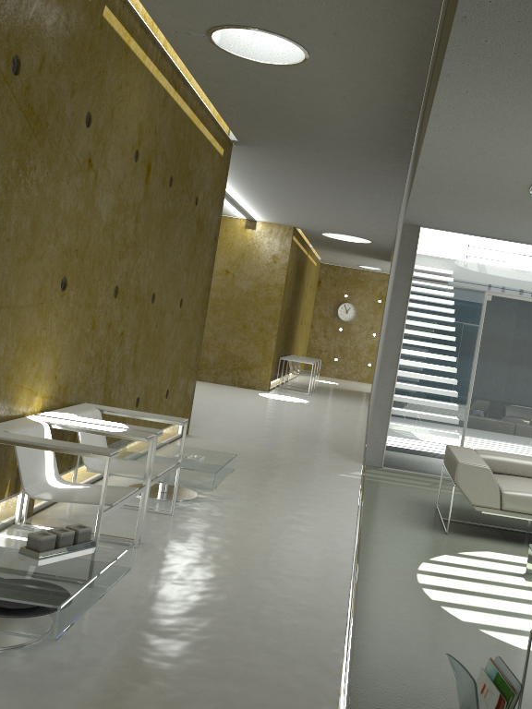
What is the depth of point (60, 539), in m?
3.495
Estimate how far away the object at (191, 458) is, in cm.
608.9
